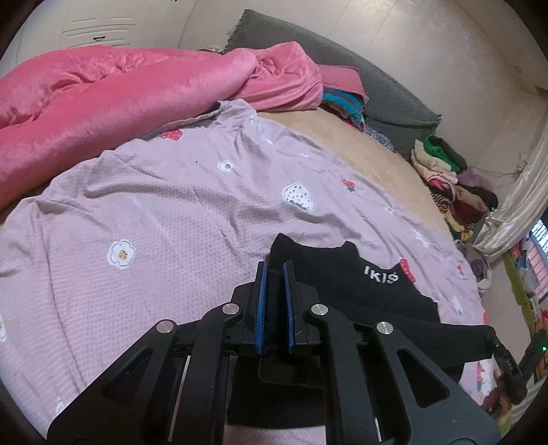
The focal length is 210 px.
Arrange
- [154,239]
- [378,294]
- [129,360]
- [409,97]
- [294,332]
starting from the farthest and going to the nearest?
[409,97] → [378,294] → [154,239] → [294,332] → [129,360]

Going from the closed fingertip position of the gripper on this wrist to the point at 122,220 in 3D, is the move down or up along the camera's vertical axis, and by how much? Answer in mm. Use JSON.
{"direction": "up", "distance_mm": 31}

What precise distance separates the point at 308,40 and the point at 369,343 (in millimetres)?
2111

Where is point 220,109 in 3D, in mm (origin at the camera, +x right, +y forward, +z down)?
(-132, 468, -272)

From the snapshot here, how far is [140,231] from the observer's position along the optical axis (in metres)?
0.210

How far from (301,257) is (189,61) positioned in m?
0.571

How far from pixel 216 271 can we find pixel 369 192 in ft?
1.670

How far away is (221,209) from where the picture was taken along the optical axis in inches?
10.62

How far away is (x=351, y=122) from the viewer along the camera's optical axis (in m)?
1.392

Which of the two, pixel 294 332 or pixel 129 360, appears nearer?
pixel 129 360

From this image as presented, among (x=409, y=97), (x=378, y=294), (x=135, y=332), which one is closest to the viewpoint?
(x=135, y=332)

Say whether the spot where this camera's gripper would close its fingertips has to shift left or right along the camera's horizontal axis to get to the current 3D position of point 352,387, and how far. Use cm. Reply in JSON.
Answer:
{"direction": "right", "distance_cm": 2.2}

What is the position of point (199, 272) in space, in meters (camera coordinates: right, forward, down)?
(-0.079, 0.210, 0.059)

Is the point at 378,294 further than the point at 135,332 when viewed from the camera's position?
Yes

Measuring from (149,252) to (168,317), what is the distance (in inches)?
2.96

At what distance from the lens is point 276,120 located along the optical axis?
2.404ft

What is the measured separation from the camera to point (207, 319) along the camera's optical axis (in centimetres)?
7.0

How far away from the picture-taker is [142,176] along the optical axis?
0.247 meters

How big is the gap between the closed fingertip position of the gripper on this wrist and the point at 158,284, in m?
0.130

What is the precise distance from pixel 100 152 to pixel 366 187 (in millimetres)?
650

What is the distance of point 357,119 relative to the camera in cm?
138.2

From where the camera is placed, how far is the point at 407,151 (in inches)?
65.18

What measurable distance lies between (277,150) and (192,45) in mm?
2391

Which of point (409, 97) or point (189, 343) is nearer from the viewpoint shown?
point (189, 343)

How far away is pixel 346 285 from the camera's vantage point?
0.266 metres

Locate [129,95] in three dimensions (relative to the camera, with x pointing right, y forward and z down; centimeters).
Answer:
(-25.4, 26.0, -21.6)

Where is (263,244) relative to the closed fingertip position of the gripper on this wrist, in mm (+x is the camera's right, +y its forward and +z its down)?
(-13, 138, -1)
